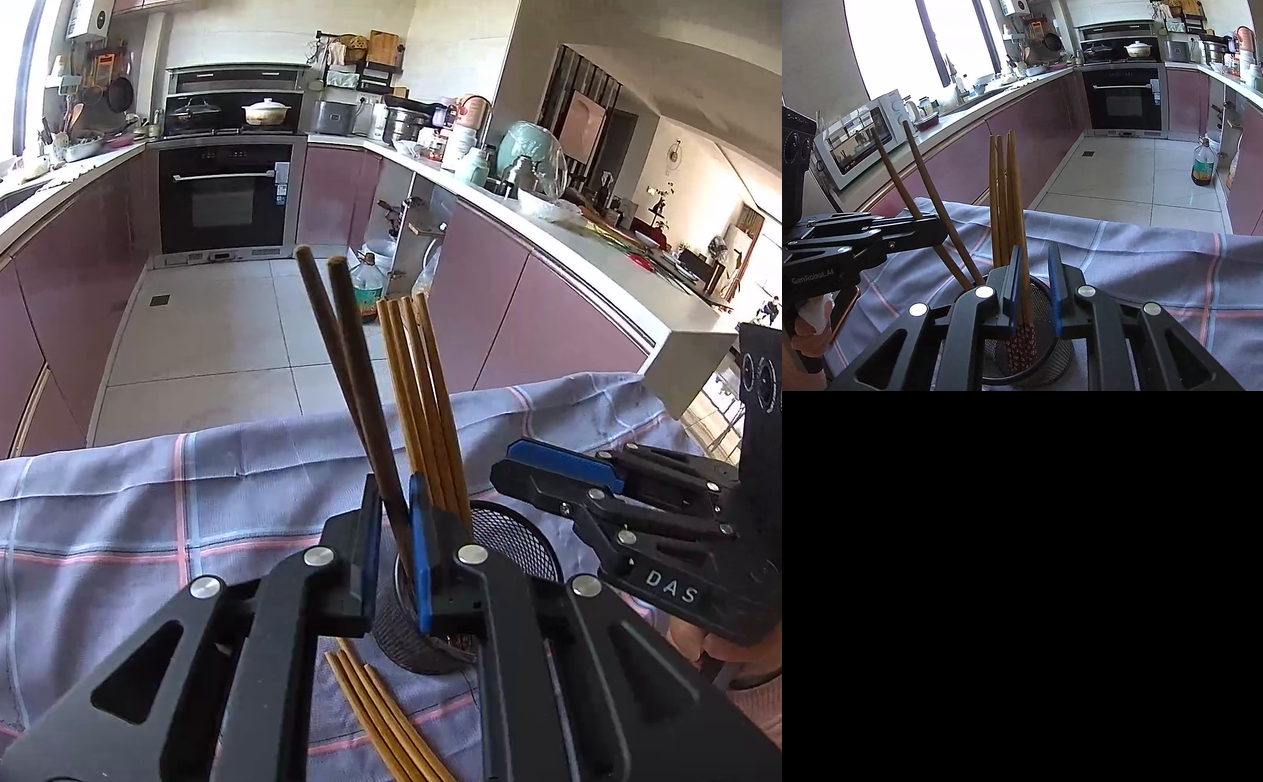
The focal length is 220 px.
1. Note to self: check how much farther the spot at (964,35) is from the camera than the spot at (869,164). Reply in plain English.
Close to 84.6 cm.
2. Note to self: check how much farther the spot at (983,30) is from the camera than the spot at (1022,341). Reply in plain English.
Close to 159.2 cm.
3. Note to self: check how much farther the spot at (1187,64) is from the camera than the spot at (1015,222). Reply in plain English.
Close to 105.7 cm.
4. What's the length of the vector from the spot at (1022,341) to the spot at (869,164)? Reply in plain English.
Looks like 90.5 cm.
